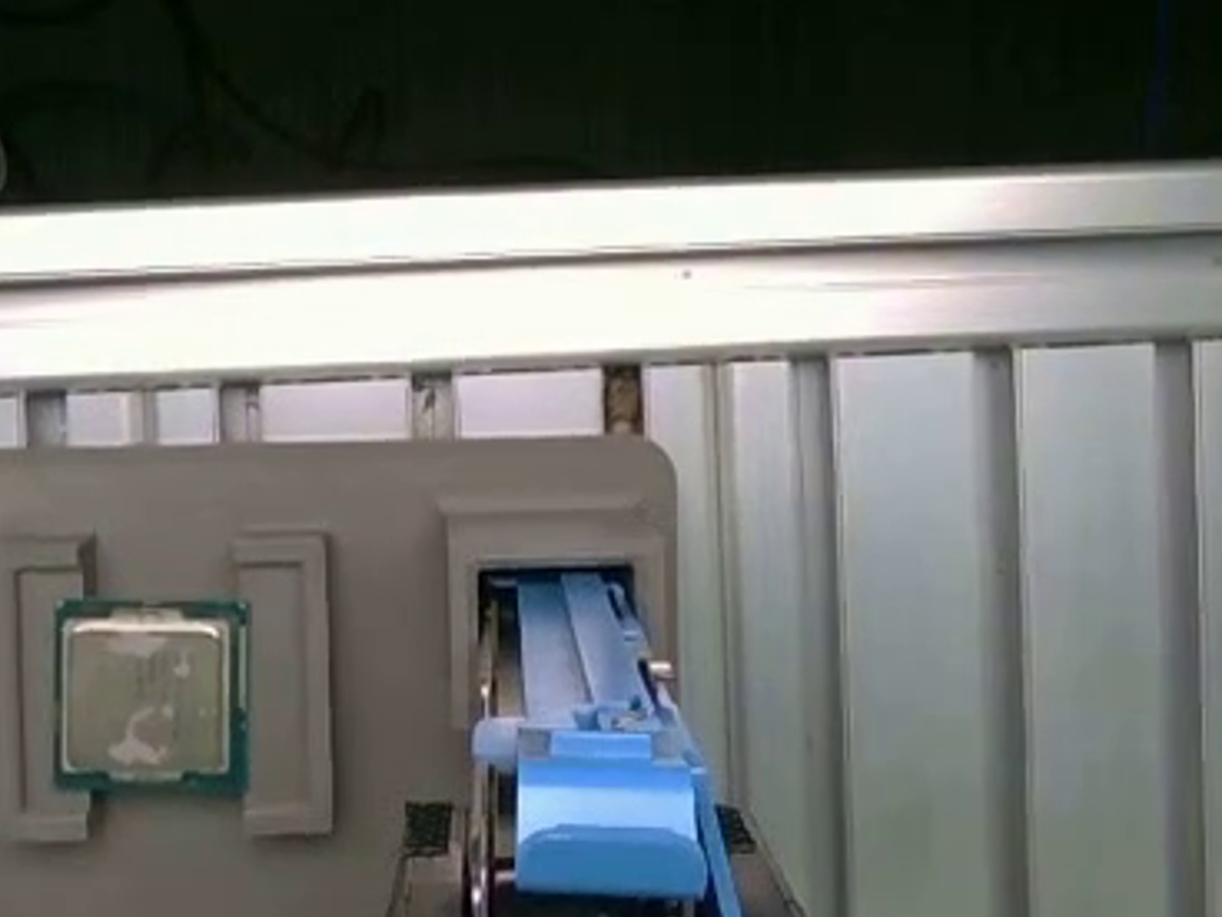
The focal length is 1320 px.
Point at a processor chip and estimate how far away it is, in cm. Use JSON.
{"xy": [144, 669], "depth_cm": 25.3}
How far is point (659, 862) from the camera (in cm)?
12.0
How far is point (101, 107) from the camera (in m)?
1.082
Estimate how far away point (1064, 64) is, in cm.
111.7
